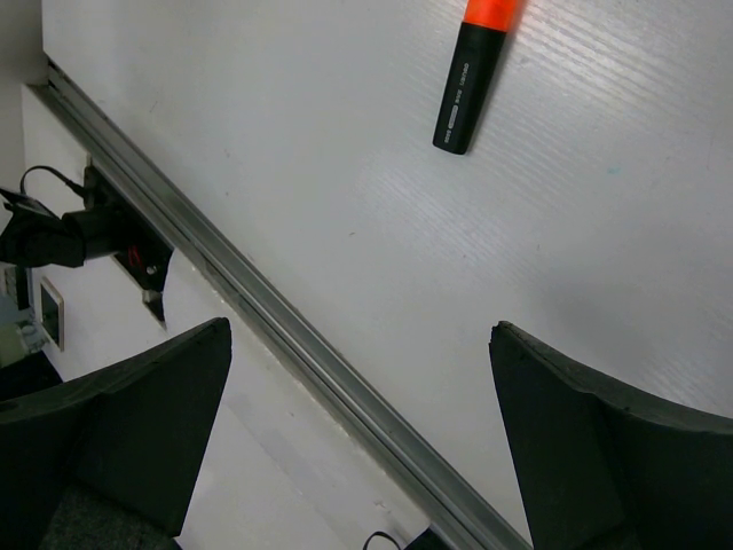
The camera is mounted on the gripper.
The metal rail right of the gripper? yes
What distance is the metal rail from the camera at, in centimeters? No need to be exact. 38 cm
